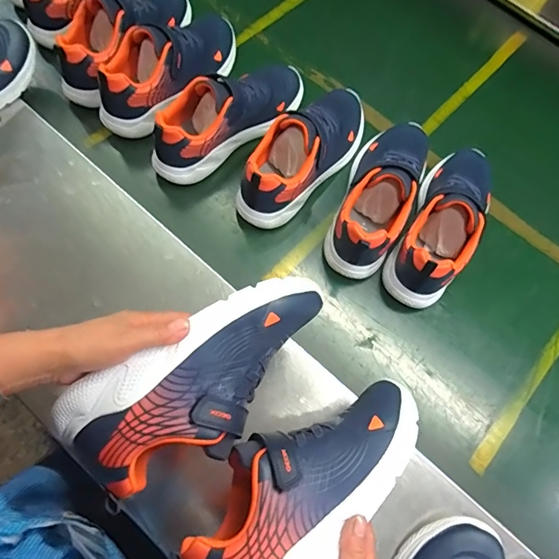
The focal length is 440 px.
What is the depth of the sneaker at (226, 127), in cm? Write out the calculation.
Edge pixels: (153, 169), (291, 65)
True size parallel to the image plane ≈ 25.3 cm
Size in pixels = √((291 - 153)² + (169 - 65)²) = 173 px
Depth = focal length · true size / size in pixels = 440 · 25.3 / 173 = 64.3 cm
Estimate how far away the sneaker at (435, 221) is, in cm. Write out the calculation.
Edge pixels: (480, 150), (407, 306)
True size parallel to the image plane ≈ 23.8 cm
Size in pixels = √((480 - 407)² + (306 - 150)²) = 172 px
Depth = focal length · true size / size in pixels = 440 · 23.8 / 172 = 60.9 cm
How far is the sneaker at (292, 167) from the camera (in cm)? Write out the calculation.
Edge pixels: (238, 214), (359, 96)
True size parallel to the image plane ≈ 24.1 cm
Size in pixels = √((359 - 238)² + (214 - 96)²) = 169 px
Depth = focal length · true size / size in pixels = 440 · 24.1 / 169 = 62.7 cm
